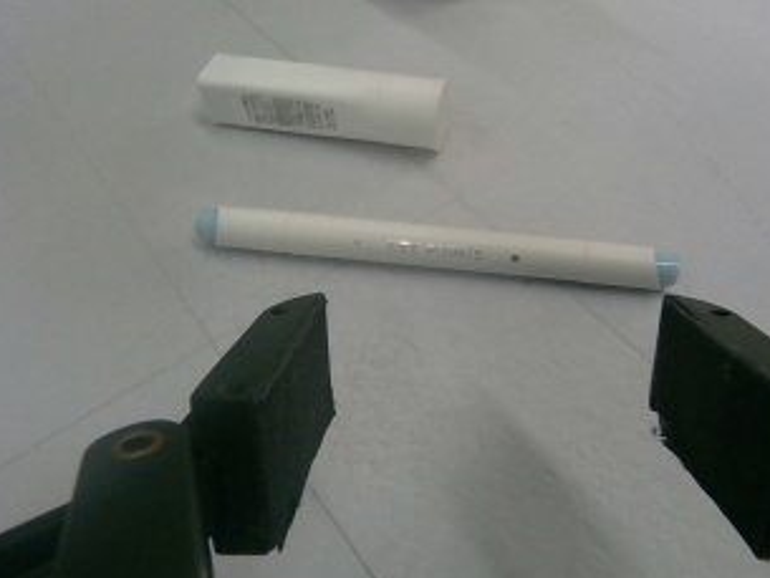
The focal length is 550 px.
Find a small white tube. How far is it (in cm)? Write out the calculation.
Position in the image: (276, 94)
Edge pixels: (199, 87), (443, 115)
Apparent size = sqrt((443 - 199)^2 + (115 - 87)^2) = 246 px
Physical size: about 8.8 cm
Distance = focal length * physical size / apparent size = 550 * 8.8 / 246 = 19.7 cm
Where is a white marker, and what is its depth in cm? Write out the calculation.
Position in the image: (233, 228)
Edge pixels: (198, 224), (678, 270)
Apparent size = sqrt((678 - 198)^2 + (270 - 224)^2) = 482 px
Physical size: about 14.6 cm
Distance = focal length * physical size / apparent size = 550 * 14.6 / 482 = 16.7 cm
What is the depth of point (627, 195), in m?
0.194
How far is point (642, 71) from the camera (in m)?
0.236
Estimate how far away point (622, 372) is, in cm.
15.5
